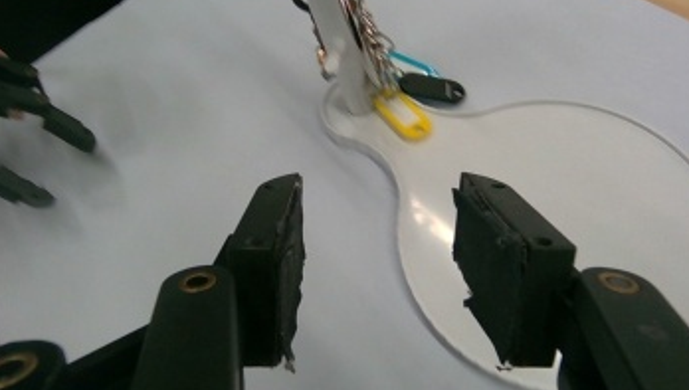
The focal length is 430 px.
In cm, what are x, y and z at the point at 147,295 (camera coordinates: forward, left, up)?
(29.5, 13.5, -6.9)

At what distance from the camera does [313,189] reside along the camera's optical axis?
0.297 m

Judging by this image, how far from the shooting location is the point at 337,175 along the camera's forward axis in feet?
0.972

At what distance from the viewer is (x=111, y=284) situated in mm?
305

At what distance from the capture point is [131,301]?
0.296 m

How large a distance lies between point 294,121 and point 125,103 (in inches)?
6.53

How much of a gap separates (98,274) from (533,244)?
1.057ft

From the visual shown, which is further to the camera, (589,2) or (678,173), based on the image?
(589,2)

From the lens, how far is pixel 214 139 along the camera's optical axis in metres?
0.335

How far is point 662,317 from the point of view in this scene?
0.061m

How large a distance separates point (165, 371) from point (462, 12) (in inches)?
13.36

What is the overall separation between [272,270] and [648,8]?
1.124 ft

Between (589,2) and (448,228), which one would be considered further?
(589,2)

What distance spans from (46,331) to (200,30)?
0.900ft

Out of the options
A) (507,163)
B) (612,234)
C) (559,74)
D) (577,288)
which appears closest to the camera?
(577,288)

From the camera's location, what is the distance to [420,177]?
0.877 feet

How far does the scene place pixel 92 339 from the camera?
0.956ft

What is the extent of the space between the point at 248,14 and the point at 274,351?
36.9 centimetres

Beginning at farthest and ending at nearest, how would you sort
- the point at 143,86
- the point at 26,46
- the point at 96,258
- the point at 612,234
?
the point at 26,46
the point at 143,86
the point at 96,258
the point at 612,234

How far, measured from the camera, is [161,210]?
0.320 metres

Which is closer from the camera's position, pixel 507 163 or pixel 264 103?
pixel 507 163

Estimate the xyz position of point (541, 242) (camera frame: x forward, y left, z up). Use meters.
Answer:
(0.074, -0.034, -0.008)

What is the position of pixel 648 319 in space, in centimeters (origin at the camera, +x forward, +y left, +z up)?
(6.0, -4.2, -1.7)
